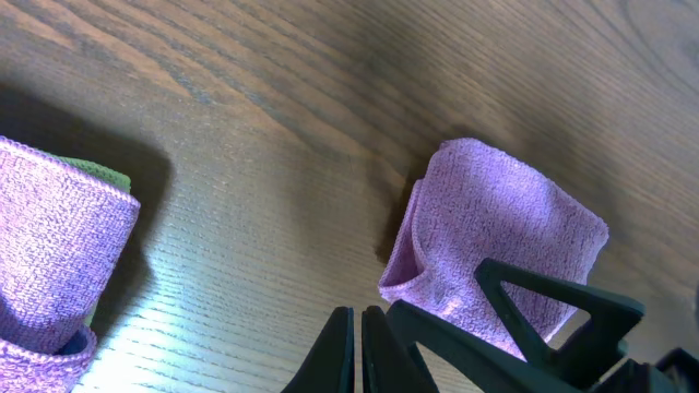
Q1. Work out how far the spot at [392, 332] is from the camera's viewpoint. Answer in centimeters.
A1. 7.6 centimeters

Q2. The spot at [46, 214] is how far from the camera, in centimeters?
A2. 14.3 centimeters

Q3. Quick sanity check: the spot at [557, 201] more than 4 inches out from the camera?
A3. yes

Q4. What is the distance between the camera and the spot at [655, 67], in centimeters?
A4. 33.5 centimeters

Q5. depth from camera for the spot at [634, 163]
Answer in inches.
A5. 12.9 inches

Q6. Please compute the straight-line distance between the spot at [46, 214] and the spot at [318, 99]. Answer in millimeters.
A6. 152 millimeters

